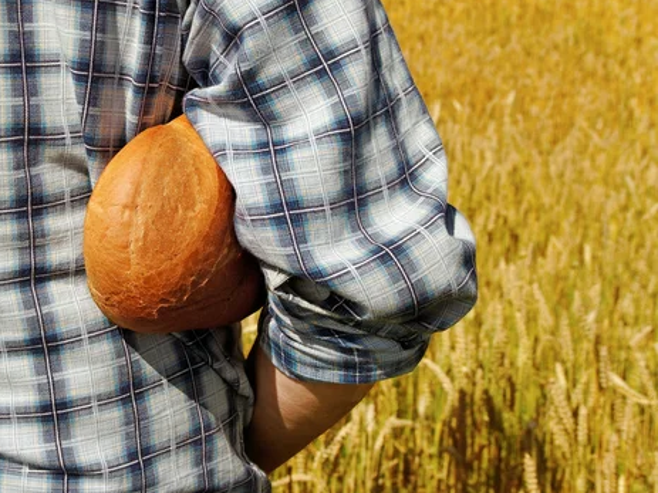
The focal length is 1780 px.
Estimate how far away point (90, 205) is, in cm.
125.8
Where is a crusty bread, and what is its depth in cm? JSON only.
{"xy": [166, 237], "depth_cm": 126.2}
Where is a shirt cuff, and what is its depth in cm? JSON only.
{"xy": [334, 348], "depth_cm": 132.6}
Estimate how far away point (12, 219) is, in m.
1.256
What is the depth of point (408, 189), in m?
1.266
